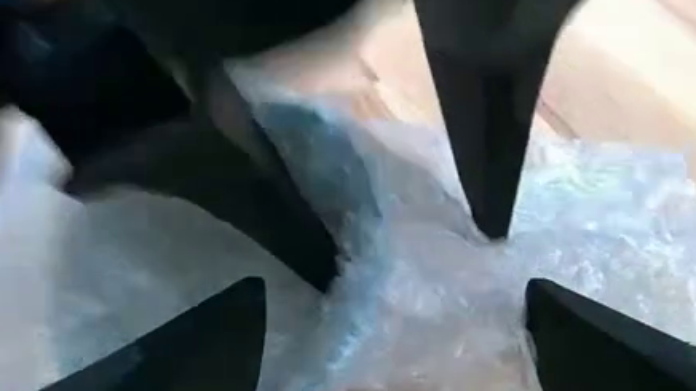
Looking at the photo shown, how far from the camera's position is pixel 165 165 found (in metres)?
0.101

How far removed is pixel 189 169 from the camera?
0.105 m

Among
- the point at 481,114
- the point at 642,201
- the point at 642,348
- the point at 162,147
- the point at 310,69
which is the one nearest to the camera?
the point at 642,348

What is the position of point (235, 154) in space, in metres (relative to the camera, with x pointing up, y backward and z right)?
(0.008, -0.106, -0.023)

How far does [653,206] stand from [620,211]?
13 mm

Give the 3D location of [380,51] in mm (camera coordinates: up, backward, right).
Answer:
(74, -269, 17)

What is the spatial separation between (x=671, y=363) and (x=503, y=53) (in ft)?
0.234

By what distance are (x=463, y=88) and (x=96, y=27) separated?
0.260 ft

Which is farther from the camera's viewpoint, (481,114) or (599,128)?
(599,128)

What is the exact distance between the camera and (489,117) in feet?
0.401

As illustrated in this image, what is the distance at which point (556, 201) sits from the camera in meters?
0.188

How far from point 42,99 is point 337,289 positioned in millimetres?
80

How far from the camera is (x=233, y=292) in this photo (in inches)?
3.76

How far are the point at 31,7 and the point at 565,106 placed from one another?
8.01 inches

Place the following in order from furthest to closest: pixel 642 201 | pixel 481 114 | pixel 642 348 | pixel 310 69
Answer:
pixel 310 69 > pixel 642 201 > pixel 481 114 > pixel 642 348

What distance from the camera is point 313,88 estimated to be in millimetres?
271

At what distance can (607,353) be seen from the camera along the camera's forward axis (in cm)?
7.6

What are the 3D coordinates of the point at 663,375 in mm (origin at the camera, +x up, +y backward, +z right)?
(-23, -65, 41)

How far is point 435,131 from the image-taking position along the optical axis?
0.235 metres

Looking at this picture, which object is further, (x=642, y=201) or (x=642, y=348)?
(x=642, y=201)

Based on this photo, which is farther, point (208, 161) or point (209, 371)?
point (208, 161)

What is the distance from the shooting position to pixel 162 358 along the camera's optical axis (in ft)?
0.226

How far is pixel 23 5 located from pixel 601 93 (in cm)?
21.4
